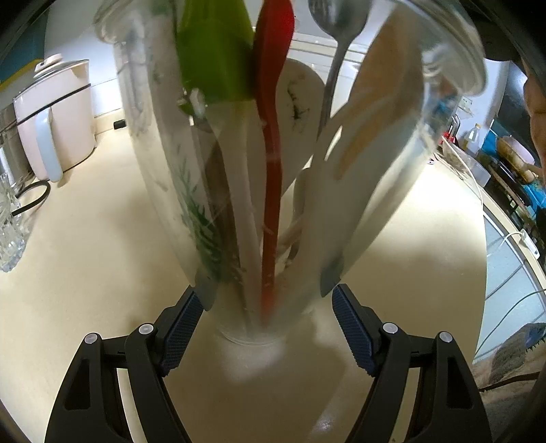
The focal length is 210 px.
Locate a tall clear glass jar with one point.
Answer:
(341, 204)

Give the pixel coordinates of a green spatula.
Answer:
[213, 61]

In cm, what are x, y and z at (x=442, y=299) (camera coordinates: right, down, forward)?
(17.7, 7.1, 15.2)

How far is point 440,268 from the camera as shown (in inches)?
7.13

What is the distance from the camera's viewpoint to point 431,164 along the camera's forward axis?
45.3cm

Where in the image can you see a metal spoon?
(343, 18)

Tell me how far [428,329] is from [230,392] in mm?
167

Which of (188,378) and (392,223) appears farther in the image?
(392,223)

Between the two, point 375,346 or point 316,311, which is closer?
point 375,346

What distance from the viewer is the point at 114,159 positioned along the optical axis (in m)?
0.26

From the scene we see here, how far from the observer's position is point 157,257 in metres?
0.15

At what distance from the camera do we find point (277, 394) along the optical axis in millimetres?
98

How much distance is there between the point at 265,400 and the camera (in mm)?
95

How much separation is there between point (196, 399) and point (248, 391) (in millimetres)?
32

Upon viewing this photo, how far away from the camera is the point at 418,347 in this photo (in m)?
0.06

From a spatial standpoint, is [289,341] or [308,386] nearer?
[308,386]

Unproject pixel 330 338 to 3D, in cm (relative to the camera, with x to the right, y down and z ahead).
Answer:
(4.2, 7.4, 12.7)

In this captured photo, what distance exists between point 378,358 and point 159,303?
137mm

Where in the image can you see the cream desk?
(85, 272)

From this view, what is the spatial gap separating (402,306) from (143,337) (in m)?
0.18

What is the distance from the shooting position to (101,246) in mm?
151
